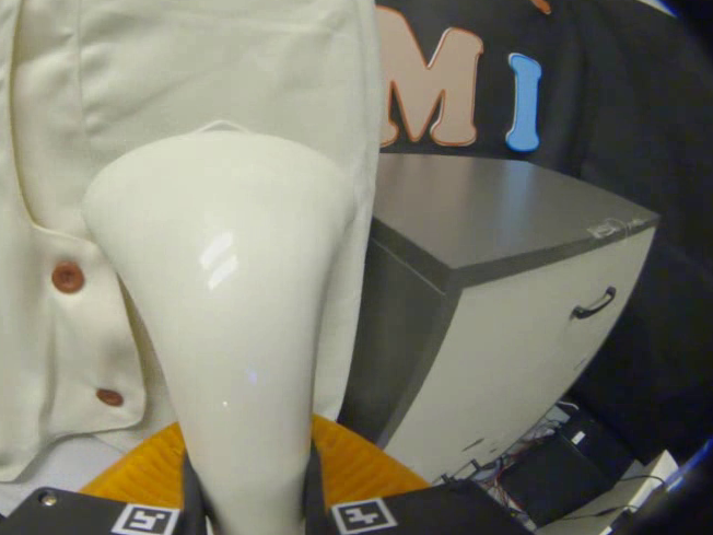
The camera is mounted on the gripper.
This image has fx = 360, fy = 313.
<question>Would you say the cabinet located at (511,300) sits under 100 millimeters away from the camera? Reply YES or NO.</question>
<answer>NO.</answer>
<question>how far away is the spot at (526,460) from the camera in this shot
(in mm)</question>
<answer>1093 millimeters.</answer>
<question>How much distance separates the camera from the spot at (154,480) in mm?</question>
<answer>75 millimeters.</answer>
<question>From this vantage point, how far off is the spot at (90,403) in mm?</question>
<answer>135 millimeters.</answer>
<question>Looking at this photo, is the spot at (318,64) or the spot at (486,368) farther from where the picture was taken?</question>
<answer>The spot at (486,368).</answer>
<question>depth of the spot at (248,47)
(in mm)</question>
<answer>122 millimeters.</answer>
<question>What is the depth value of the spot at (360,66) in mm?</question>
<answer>153 millimeters.</answer>
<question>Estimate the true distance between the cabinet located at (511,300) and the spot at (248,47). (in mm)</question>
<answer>225 millimeters.</answer>
